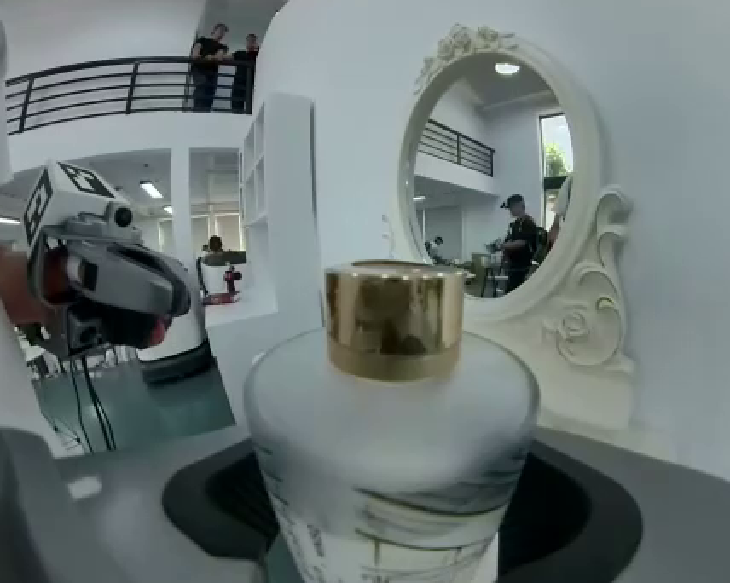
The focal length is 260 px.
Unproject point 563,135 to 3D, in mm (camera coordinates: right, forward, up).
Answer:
(355, 352, 296)

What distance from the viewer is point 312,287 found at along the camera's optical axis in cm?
146.3

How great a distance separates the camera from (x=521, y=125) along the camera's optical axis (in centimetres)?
42.9

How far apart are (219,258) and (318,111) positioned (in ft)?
5.68

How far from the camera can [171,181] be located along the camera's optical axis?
2588 millimetres

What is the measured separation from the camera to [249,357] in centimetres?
130.3

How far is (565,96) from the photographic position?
0.31 m

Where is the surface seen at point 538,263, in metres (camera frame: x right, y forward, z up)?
(0.344, 0.447, 0.060)

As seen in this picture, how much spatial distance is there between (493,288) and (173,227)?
3424 millimetres

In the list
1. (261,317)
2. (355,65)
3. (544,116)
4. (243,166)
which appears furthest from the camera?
(243,166)

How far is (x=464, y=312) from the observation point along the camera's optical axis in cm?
57.3

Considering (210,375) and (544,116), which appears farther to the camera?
(210,375)

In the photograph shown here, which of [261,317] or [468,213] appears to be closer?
[468,213]

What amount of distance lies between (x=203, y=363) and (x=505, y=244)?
9.049 feet

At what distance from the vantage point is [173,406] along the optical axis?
5.876 ft

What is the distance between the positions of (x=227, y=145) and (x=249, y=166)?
1734mm

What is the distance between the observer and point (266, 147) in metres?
1.21
